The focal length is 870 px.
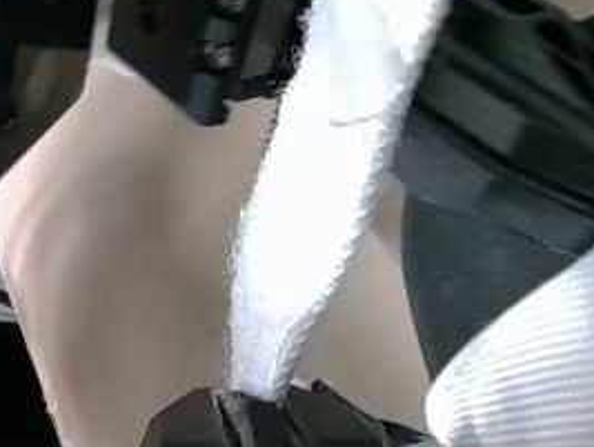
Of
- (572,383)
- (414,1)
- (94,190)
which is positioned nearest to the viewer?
(414,1)

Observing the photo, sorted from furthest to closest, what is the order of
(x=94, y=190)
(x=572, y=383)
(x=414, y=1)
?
1. (x=94, y=190)
2. (x=572, y=383)
3. (x=414, y=1)

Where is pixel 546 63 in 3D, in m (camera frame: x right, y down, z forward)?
(0.036, -0.023, 0.138)

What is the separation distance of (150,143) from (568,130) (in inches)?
7.59

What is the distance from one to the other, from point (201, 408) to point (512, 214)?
7.7 cm

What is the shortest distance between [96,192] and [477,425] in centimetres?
22.3

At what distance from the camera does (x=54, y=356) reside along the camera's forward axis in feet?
1.074

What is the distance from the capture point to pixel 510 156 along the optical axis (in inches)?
5.41

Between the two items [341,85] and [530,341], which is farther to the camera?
[530,341]

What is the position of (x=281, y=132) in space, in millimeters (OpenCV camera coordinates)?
(-2, -8, 85)

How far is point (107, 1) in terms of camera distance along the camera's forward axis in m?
0.161

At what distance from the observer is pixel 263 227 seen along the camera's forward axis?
8.8 cm

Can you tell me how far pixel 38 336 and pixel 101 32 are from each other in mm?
205

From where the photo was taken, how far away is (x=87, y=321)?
1.028 feet

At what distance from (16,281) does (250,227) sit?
302mm

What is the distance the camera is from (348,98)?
77mm

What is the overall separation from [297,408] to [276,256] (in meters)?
0.015

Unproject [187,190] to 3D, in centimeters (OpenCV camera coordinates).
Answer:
(-3.5, -1.0, 28.1)

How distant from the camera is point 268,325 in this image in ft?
0.283

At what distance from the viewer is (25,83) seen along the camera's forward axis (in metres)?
0.135

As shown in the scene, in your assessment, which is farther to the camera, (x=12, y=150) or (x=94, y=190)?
(x=94, y=190)

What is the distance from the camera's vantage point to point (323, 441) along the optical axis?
0.073 metres
